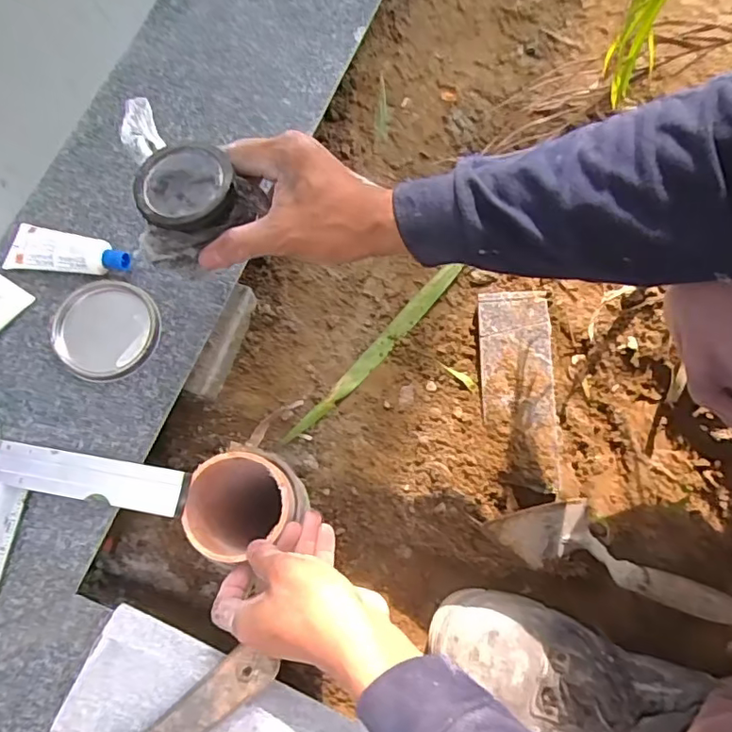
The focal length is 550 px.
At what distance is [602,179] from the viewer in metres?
0.30

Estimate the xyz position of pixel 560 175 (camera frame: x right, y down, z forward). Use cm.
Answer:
(10.9, -10.6, 31.0)

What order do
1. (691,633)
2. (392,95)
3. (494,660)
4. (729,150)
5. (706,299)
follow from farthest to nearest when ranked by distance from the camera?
(392,95), (691,633), (494,660), (706,299), (729,150)

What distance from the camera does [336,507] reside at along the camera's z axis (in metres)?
0.53

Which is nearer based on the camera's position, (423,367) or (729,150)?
(729,150)

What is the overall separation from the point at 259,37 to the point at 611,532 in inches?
24.45

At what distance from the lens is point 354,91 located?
2.256 ft

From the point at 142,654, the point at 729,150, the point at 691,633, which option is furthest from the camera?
the point at 691,633

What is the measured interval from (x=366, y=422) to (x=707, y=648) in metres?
0.39

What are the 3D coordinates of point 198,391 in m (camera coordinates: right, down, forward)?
(-0.160, 0.025, 0.531)

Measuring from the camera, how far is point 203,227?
0.35m

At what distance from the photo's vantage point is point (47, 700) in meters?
0.41

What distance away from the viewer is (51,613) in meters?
0.43

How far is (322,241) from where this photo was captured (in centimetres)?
36.4

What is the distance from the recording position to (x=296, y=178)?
0.36 metres

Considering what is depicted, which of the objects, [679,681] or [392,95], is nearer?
[679,681]

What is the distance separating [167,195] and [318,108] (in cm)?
26.6

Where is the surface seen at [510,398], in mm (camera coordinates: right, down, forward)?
(145, 33, 557)

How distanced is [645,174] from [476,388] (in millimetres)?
315

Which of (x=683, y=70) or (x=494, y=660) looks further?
(x=683, y=70)

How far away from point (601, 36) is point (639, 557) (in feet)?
2.07

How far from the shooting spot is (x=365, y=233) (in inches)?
14.29

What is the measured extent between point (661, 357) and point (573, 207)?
0.30m
